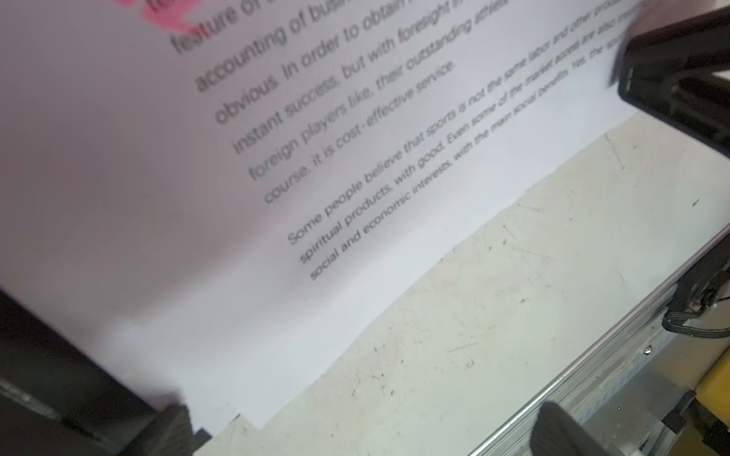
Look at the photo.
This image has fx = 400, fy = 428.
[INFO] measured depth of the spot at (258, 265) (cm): 9.7
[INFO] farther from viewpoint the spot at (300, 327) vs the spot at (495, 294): spot at (495, 294)
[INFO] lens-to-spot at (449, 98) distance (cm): 10.1
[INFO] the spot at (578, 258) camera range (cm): 20.3
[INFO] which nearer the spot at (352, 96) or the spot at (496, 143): spot at (352, 96)
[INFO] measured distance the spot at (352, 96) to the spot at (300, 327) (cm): 6.3
